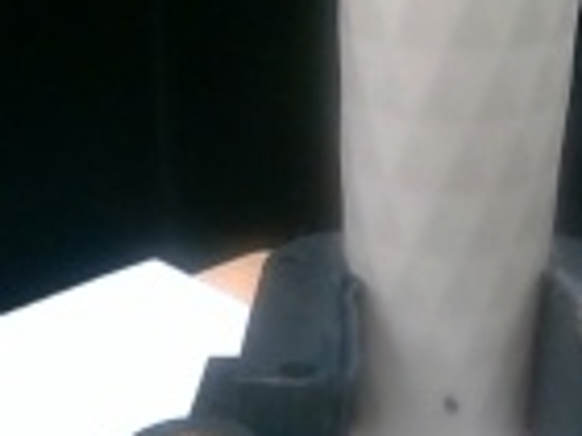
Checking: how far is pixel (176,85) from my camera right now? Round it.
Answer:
56 inches
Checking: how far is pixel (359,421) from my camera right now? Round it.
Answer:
4 inches
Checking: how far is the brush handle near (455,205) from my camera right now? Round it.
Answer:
3 inches
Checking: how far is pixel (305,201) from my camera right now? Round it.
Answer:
64 inches
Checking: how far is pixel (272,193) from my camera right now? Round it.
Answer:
63 inches
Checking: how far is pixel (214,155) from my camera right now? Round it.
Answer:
59 inches
